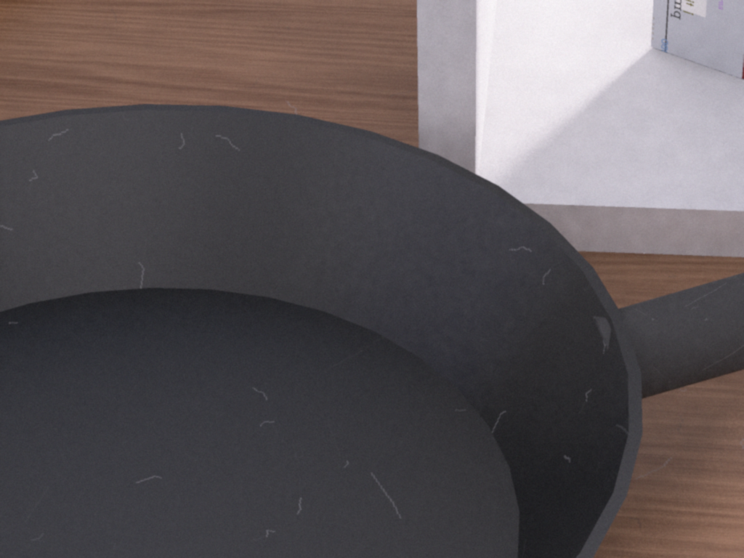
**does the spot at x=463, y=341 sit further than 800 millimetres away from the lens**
No

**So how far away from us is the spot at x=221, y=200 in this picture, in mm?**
639 millimetres

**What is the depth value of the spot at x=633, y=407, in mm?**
534 millimetres

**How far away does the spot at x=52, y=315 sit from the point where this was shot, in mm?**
634 millimetres

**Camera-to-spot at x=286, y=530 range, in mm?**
565 millimetres

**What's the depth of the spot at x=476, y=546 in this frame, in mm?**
559 millimetres

